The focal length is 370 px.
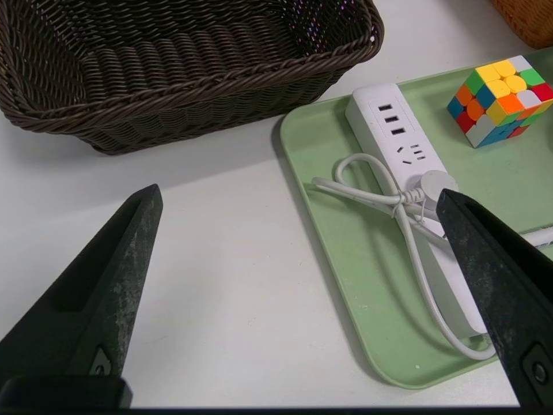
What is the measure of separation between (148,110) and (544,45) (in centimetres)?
45.2

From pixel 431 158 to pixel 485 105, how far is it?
7.6 cm

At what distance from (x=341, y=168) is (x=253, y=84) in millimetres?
121

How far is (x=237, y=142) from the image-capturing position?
0.37 meters

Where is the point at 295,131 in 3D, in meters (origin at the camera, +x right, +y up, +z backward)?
(0.019, 0.076, -0.372)

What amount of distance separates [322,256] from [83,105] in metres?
0.22

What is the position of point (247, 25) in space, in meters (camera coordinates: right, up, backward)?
(-0.033, 0.206, -0.419)

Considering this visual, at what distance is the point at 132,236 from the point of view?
0.09 m

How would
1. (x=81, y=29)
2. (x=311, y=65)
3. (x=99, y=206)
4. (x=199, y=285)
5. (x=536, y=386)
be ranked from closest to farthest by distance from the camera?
(x=536, y=386), (x=311, y=65), (x=199, y=285), (x=99, y=206), (x=81, y=29)

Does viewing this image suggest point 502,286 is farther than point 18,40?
No

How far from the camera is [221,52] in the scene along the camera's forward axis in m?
0.40

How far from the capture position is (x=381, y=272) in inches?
12.34

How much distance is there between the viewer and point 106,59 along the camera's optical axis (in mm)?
384

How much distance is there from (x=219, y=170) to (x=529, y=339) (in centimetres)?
30.1

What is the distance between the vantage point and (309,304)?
0.988 ft

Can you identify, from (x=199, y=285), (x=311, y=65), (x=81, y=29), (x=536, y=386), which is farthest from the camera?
(x=81, y=29)

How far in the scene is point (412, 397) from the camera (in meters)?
0.28

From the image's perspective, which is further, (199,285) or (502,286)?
(199,285)

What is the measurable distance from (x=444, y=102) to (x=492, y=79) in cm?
6.3

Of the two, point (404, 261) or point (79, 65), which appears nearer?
point (404, 261)

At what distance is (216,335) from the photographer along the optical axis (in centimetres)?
28.8

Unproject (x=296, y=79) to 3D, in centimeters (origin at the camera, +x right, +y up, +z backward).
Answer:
(1.6, 10.0, -29.2)

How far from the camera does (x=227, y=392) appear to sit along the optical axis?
0.888 ft
